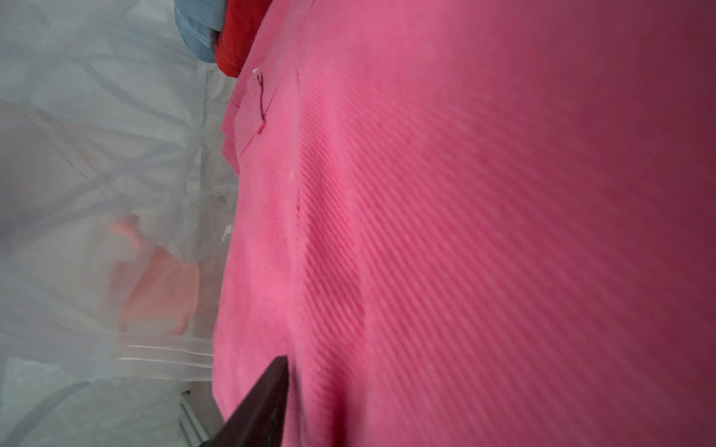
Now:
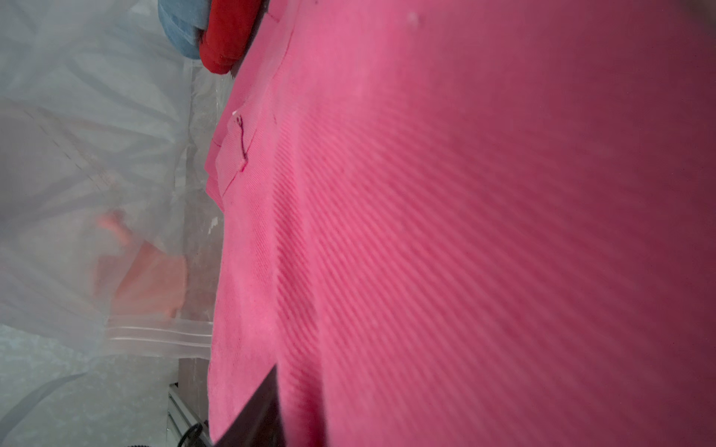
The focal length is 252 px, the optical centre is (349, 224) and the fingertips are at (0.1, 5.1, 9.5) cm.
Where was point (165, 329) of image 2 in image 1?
[175, 348]
